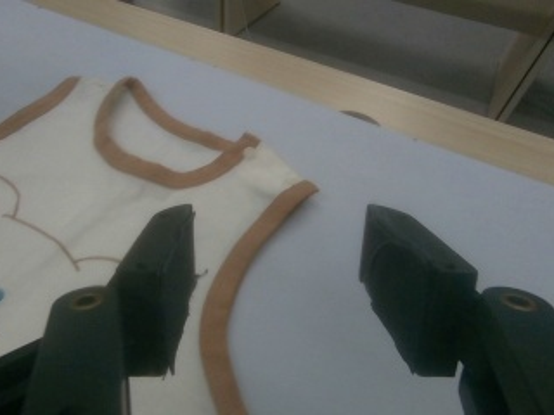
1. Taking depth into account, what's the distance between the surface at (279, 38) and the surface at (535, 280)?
1.821m.
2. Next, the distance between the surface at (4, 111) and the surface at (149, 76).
0.113m.
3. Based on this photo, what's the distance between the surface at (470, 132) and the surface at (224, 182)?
0.228m.
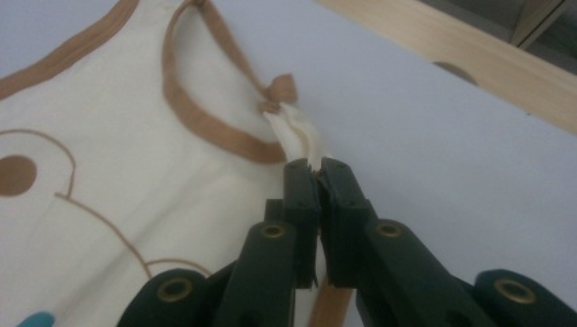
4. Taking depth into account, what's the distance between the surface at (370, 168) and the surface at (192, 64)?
0.124m.
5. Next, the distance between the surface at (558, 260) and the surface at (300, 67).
0.176m.
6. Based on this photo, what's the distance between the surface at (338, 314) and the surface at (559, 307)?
0.089m.
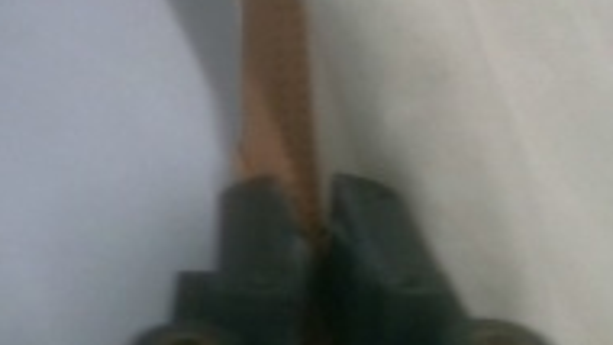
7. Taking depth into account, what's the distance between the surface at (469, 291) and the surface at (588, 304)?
0.022m.
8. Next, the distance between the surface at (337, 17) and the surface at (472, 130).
0.027m.
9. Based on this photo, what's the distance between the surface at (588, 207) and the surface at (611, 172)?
0.016m.
